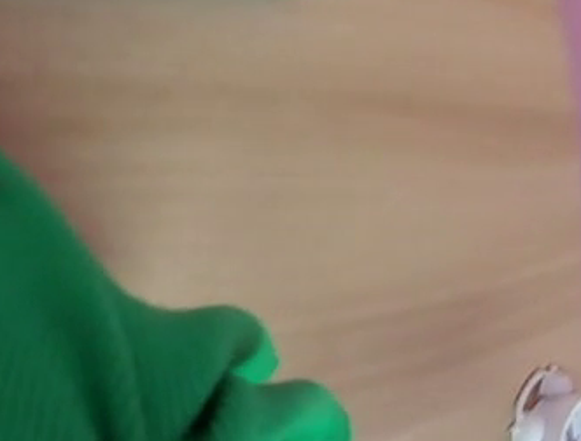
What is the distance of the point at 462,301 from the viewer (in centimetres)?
53.7

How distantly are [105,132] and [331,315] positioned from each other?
0.596 feet

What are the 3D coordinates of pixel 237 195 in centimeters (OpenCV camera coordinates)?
(-3.0, -1.4, 41.6)

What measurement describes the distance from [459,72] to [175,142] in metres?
0.262

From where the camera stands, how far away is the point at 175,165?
1.290ft

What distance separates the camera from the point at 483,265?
556 mm

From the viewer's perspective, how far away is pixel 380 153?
49.1 cm

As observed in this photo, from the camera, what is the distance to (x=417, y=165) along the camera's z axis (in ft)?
1.683

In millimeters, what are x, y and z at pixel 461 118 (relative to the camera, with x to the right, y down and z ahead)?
(133, -74, 550)

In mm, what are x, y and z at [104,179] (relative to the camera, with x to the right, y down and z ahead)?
(-94, -21, 367)

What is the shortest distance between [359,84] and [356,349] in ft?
0.561

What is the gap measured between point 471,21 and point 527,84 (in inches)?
3.45

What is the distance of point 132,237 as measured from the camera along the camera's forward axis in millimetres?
375

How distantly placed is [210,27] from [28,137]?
0.425ft

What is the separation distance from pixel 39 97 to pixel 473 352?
369 millimetres

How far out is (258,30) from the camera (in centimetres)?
43.4

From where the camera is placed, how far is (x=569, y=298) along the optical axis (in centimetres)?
64.0

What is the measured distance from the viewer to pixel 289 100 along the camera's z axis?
0.445 meters
